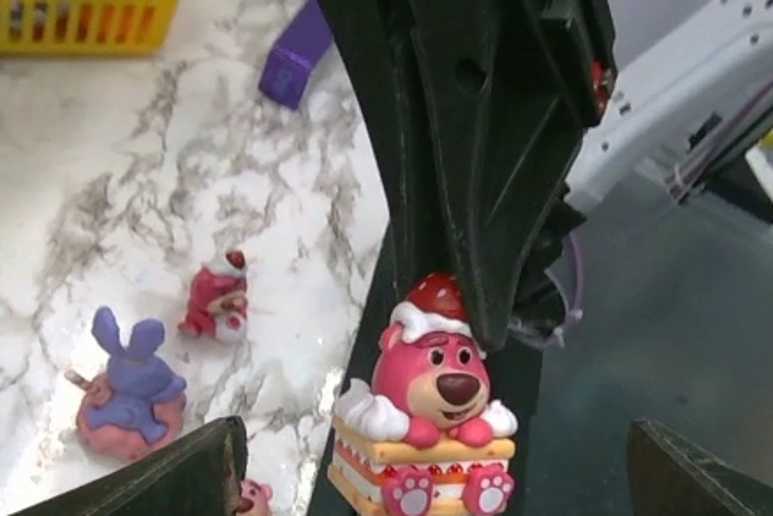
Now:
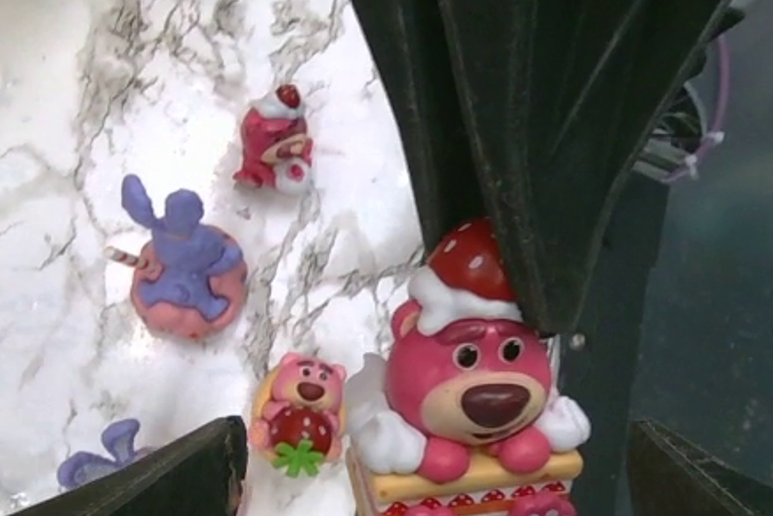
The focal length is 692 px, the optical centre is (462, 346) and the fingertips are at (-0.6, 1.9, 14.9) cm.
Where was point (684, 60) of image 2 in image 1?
[553, 188]
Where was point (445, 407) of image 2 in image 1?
[425, 388]
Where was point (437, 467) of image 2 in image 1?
[418, 436]
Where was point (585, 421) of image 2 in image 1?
[514, 418]
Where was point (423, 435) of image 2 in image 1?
[407, 415]
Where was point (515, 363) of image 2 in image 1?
[467, 365]
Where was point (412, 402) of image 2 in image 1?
[400, 390]
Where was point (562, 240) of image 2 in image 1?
[495, 280]
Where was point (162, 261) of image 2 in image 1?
[114, 387]
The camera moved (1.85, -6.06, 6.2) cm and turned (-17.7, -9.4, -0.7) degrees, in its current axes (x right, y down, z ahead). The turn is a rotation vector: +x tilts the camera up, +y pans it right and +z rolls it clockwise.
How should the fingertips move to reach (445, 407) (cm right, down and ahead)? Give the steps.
Same point in image 1: (425, 388)
Lens distortion: small
Corrected for the turn = (425, 388) rotated by (17.7, 9.4, 0.7) degrees = (541, 170)
Shift in y = 170 - 407 = -237 px
Pixels from centre = 170 - 346 = -176 px
Depth = (focal length * move down - pixels from centre * move ahead) / shift = (692 * (-6.06) - (-176) * 6.2) / (-237) = (-4193.52 - (-1091.2)) / (-237) = -3102.32 / (-237) = 13.1 cm
Right of the camera = (x - centre x) * depth / focal length = (445 - 462) * 13.1 / 692 = -0.3 cm
Down from the camera = (y - centre y) * depth / focal length = (407 - 346) * 13.1 / 692 = 1.2 cm
From the fingertips = (right, down, depth) - fingertips = (-0.3, 1.2, 13.1) - (-0.6, 1.9, 14.9) = (0.3, -0.7, -1.8) cm
Between the fingers? no
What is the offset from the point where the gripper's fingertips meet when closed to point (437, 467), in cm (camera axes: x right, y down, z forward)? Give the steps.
Same point in image 1: (418, 436)
Lens distortion: small
Corrected for the turn = (418, 436) rotated by (17.7, 9.4, 0.7) degrees = (533, 220)
Shift in y = 220 - 467 = -247 px
Pixels from centre = 220 - 346 = -126 px
Depth = (focal length * move down - pixels from centre * move ahead) / shift = (692 * (-6.06) - (-126) * 6.2) / (-247) = (-4193.52 - (-781.2)) / (-247) = -3412.32 / (-247) = 13.8 cm
Right of the camera = (x - centre x) * depth / focal length = (437 - 462) * 13.8 / 692 = -0.5 cm
Down from the camera = (y - centre y) * depth / focal length = (467 - 346) * 13.8 / 692 = 2.4 cm
From the fingertips = (right, down, depth) - fingertips = (-0.5, 2.4, 13.8) - (-0.6, 1.9, 14.9) = (0.1, 0.5, -1.1) cm
Between the fingers? yes
